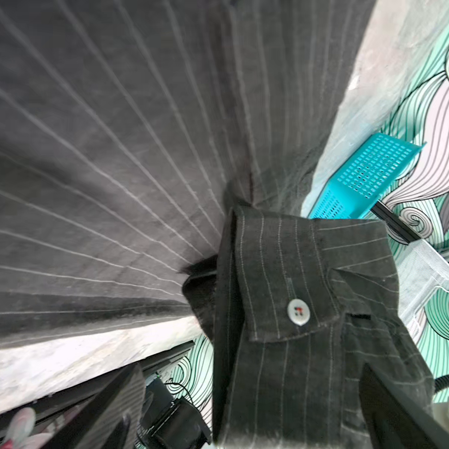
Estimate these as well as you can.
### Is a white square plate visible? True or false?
false

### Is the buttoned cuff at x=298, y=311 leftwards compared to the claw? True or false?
false

